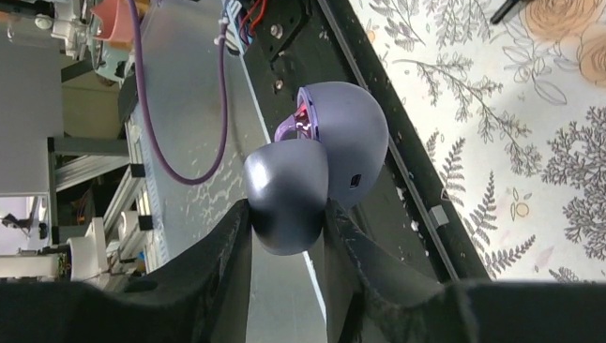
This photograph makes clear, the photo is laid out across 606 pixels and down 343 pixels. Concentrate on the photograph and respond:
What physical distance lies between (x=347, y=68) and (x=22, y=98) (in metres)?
2.42

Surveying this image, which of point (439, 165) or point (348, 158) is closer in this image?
point (348, 158)

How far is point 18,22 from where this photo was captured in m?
1.14

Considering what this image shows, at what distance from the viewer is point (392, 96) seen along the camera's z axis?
31.2 cm

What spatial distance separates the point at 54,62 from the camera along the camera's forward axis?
233.8cm

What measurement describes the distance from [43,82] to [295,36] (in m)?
2.41

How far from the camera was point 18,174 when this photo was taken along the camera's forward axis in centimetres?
203.6

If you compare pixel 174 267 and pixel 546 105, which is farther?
pixel 546 105

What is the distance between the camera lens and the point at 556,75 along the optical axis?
224 millimetres

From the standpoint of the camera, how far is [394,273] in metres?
0.08

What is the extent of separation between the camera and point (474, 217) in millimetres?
262

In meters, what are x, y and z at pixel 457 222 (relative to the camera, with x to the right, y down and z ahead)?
(0.102, 0.034, 0.274)

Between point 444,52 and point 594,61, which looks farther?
point 444,52

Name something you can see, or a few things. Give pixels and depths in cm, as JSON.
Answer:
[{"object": "charging case", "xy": [292, 194], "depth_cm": 12.0}]

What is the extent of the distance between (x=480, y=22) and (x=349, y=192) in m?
0.18

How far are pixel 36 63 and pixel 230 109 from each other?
2.35 meters

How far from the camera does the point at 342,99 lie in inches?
5.13

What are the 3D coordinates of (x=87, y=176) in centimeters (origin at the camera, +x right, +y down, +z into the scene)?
(-124.6, 2.9, 229.9)
